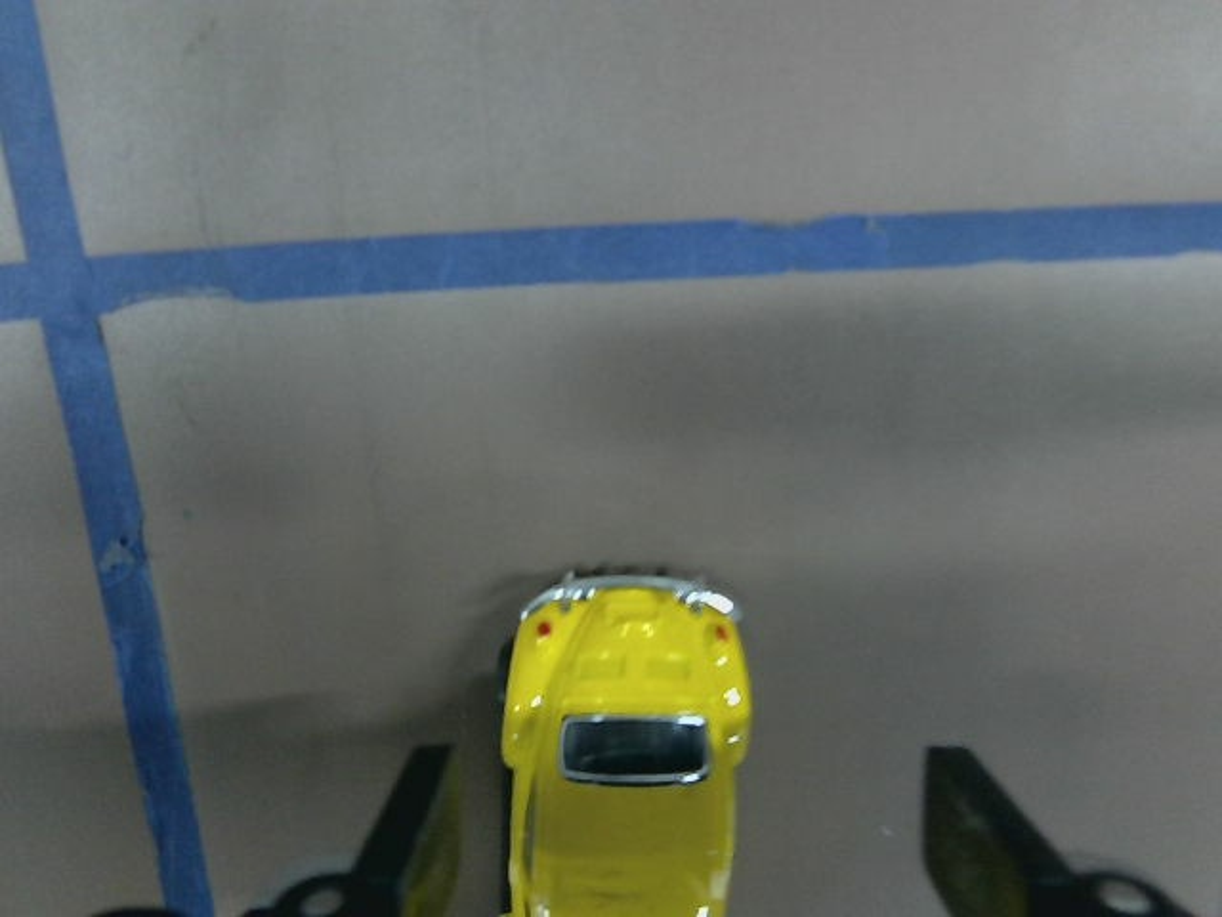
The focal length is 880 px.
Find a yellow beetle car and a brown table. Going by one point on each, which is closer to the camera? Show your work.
Yellow beetle car: at (625, 725), depth ≈ 16.1 cm
Brown table: at (860, 478), depth ≈ 19.0 cm
Depths: 16.1 < 19.0
Answer: yellow beetle car
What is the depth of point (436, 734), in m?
0.196
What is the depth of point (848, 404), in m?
0.186
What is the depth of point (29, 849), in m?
0.193
